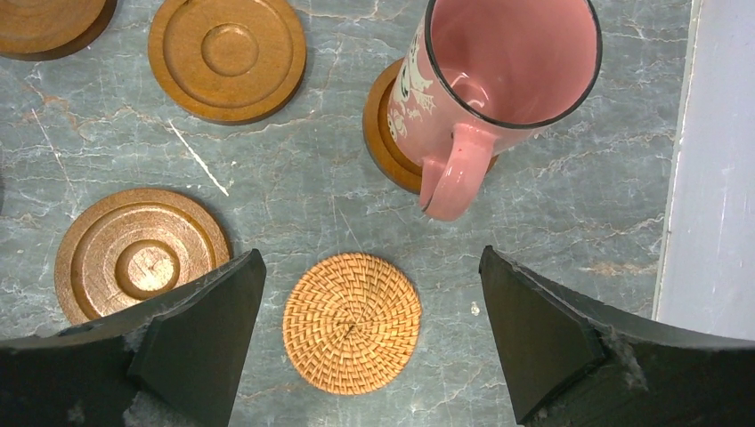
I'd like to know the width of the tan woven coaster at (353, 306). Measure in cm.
About 9.6 centimetres
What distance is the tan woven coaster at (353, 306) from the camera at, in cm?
About 27.3 centimetres
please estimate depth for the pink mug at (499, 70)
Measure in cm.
About 26.2 centimetres
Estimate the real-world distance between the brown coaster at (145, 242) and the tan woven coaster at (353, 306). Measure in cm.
About 14.7 centimetres
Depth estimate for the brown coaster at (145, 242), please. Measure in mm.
About 257 millimetres
